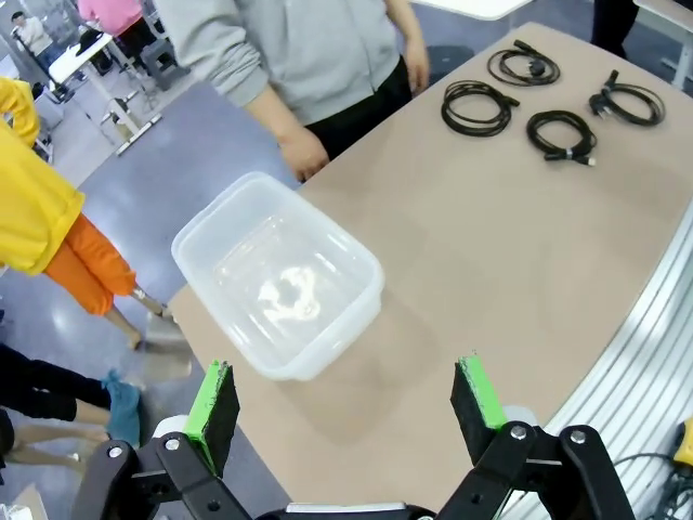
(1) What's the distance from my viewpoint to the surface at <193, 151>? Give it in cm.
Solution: 254.2 centimetres
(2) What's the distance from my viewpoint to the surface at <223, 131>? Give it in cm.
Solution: 254.2 centimetres
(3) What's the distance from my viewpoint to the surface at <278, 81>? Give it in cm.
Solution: 71.7 centimetres
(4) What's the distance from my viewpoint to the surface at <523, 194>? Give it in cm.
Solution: 62.3 centimetres
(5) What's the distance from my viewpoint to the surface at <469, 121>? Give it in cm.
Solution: 73.4 centimetres
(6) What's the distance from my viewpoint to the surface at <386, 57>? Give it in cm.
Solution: 79.6 centimetres
